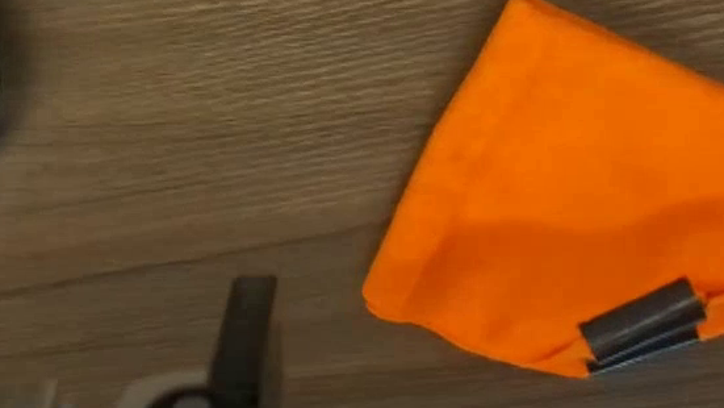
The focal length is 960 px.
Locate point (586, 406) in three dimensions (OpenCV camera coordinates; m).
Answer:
(0.108, 0.097, 0.461)

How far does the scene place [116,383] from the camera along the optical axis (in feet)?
1.58

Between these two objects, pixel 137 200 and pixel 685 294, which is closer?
pixel 685 294

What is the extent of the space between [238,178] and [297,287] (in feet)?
0.20

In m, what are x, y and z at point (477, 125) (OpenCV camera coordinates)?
(0.047, -0.031, 0.387)

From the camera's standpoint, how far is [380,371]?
0.46 meters

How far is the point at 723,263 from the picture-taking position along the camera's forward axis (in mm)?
383

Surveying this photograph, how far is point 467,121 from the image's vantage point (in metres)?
0.39

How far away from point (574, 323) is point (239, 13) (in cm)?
18.7

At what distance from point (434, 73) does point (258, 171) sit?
89 millimetres

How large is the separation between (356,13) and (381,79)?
0.03 m

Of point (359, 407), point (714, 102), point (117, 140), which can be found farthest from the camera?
point (359, 407)

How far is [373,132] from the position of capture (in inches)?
16.16

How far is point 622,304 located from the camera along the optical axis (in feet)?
1.29

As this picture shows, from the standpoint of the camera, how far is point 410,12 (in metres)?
0.39

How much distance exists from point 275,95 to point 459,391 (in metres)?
0.17

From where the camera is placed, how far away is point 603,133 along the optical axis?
0.38 meters

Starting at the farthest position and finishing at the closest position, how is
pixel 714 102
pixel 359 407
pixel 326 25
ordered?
pixel 359 407 > pixel 326 25 > pixel 714 102

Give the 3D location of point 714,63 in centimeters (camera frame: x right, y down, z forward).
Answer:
(14.1, -5.6, 38.4)

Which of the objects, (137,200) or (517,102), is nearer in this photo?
(517,102)

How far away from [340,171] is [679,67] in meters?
0.15

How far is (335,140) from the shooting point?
1.357ft
